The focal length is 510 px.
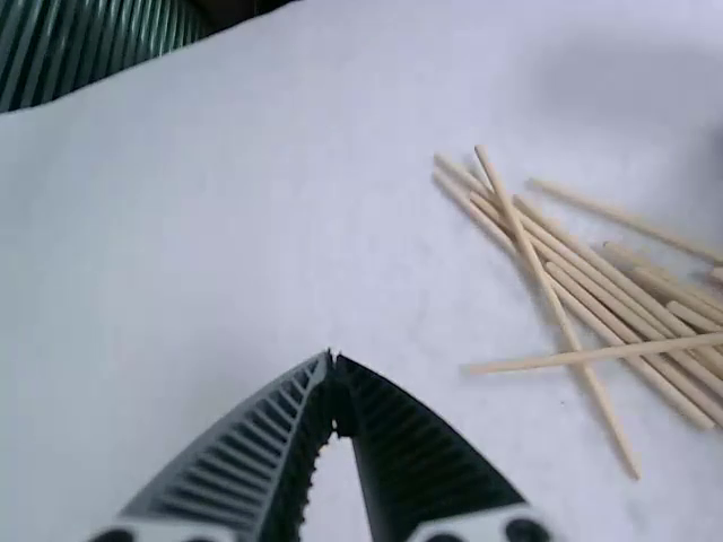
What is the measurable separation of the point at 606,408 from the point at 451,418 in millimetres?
70

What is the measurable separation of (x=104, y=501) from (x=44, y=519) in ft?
0.16

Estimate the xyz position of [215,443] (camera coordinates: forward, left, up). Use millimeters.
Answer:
(96, 28, -32)

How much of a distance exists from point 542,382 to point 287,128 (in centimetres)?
24.1

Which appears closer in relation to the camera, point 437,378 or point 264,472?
point 264,472

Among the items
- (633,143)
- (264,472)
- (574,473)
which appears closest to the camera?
(264,472)

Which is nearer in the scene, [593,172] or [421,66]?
[593,172]

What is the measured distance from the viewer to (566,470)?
228mm

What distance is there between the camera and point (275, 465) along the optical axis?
0.303 feet

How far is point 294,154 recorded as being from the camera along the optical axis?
0.35 metres

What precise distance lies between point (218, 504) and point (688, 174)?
268 mm

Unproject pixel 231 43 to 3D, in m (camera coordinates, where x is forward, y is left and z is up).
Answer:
(0.417, 0.107, 0.185)

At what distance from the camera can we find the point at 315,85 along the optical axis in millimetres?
369

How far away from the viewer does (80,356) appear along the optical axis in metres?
0.36

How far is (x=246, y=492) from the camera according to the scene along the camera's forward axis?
0.281 feet

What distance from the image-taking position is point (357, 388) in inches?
4.65

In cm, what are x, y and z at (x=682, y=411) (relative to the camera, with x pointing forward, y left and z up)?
(22.1, -13.8, -6.1)

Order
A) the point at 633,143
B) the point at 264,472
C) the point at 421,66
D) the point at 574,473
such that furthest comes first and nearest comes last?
the point at 421,66 > the point at 633,143 > the point at 574,473 > the point at 264,472

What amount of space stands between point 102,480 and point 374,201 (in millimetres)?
240

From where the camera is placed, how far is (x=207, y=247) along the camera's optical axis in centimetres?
35.2

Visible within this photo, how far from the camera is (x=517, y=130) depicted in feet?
0.98

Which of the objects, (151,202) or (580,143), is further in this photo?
(151,202)

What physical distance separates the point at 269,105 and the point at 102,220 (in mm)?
160
